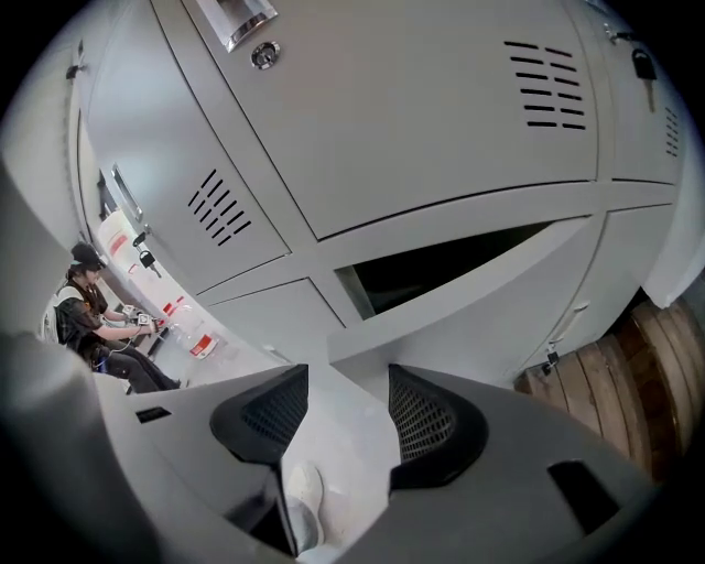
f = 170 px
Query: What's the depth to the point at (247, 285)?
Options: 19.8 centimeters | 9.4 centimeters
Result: 19.8 centimeters
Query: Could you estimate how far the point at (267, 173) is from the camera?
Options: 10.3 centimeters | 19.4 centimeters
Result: 10.3 centimeters
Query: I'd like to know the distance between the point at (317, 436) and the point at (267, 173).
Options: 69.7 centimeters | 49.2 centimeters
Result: 69.7 centimeters
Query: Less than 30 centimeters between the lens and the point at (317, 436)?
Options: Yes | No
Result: No
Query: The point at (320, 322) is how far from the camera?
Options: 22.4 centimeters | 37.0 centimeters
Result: 22.4 centimeters
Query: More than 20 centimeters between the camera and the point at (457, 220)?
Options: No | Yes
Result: No
